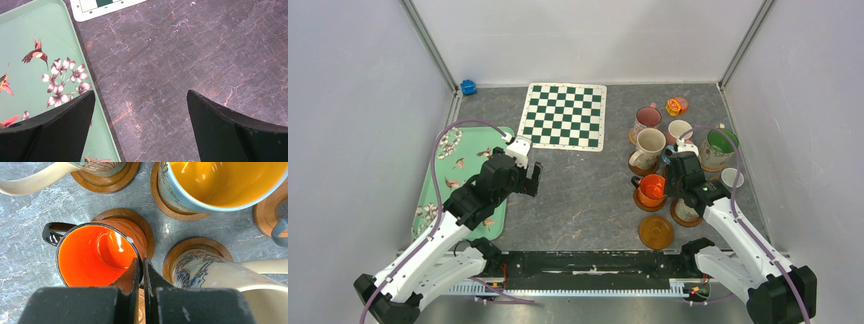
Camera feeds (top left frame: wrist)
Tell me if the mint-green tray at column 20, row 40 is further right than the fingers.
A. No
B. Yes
A

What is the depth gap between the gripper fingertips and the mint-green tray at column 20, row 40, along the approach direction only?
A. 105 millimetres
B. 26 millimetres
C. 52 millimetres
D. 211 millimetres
D

